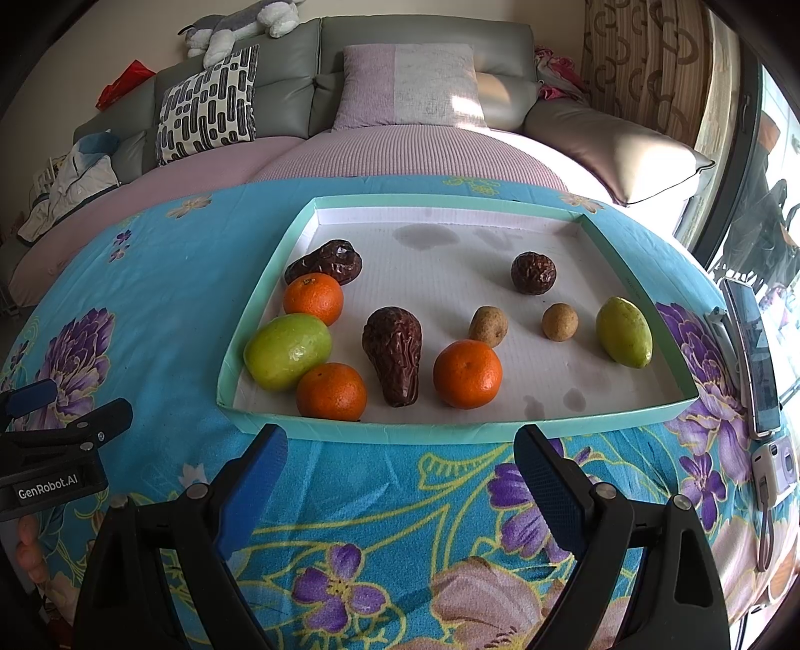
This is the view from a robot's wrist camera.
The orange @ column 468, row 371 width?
About 3.5 centimeters.
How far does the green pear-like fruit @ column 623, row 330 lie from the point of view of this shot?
About 16.1 centimeters.
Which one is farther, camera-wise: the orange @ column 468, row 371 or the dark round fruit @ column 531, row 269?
The dark round fruit.
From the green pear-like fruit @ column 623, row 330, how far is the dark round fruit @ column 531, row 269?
About 7.9 centimeters.
